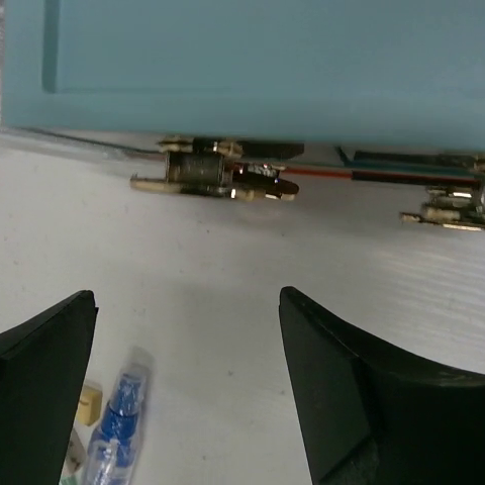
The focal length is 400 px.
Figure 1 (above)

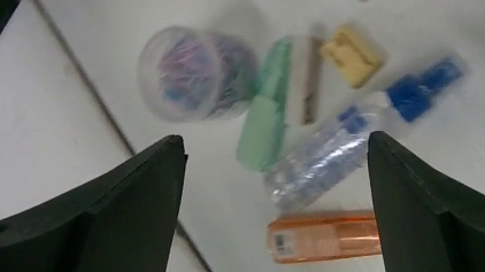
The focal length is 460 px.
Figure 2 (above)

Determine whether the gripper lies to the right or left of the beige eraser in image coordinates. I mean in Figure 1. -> right
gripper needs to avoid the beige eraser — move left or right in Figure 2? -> left
